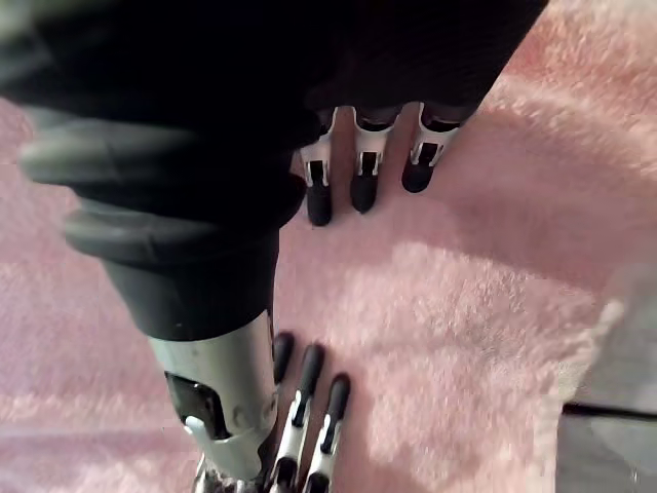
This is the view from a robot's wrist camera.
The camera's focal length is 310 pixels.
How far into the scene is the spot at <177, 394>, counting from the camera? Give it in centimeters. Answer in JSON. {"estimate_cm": 6.9}
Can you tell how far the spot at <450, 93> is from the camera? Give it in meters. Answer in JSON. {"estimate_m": 0.065}
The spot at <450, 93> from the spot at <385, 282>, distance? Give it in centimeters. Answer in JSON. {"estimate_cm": 11.9}
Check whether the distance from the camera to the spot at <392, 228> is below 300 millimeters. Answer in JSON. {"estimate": true}
